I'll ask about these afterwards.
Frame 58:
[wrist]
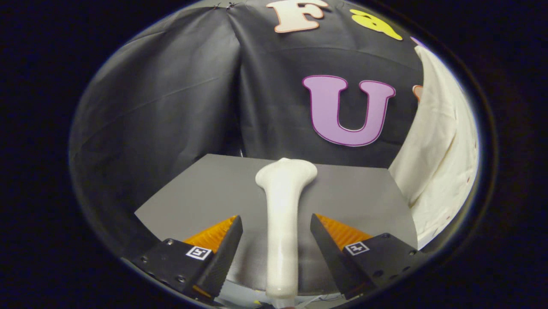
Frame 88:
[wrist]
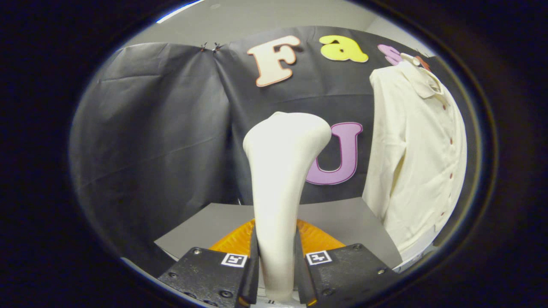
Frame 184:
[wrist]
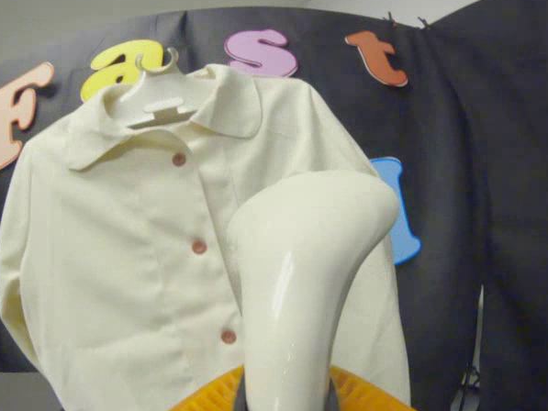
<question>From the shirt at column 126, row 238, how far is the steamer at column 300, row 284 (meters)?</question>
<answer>Around 0.191 metres.</answer>
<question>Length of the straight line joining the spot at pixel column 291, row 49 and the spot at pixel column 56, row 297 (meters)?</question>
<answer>My estimate is 0.775 metres.</answer>
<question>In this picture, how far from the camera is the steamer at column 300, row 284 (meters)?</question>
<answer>It's roughly 0.107 metres from the lens.</answer>
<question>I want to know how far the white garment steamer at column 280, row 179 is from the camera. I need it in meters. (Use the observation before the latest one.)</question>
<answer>Close to 0.110 metres.</answer>
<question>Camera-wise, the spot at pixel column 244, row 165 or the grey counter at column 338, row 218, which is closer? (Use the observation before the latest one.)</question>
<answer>Closer: the grey counter at column 338, row 218</answer>
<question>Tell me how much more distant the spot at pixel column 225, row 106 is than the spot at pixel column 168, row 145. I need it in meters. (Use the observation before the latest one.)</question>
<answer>The spot at pixel column 225, row 106 is farther by 0.133 metres.</answer>
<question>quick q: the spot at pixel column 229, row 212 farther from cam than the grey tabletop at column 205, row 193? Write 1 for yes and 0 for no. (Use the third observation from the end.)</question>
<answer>0</answer>
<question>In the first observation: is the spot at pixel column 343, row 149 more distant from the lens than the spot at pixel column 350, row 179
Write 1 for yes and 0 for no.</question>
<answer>1</answer>
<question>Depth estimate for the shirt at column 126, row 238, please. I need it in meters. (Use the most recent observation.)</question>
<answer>0.238 metres from the camera.</answer>
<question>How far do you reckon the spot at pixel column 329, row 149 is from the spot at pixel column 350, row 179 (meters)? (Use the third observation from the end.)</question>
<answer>Roughly 0.303 metres.</answer>
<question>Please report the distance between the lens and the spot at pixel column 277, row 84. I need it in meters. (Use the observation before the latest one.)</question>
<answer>I'd estimate 0.524 metres.</answer>
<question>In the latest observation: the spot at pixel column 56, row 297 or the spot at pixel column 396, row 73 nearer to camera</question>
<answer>The spot at pixel column 56, row 297 is the nearer one.</answer>
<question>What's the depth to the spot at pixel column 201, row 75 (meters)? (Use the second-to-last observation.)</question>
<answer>About 0.480 metres.</answer>
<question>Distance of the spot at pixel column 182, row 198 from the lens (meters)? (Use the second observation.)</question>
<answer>0.424 metres, roughly.</answer>
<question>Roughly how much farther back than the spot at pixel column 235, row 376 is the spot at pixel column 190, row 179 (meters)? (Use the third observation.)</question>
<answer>Estimated 0.149 metres.</answer>
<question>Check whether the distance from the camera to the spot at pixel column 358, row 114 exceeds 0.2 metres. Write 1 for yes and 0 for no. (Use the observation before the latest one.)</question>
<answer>1</answer>
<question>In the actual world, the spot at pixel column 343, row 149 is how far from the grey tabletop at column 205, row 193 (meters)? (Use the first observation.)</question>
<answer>Close to 0.501 metres.</answer>
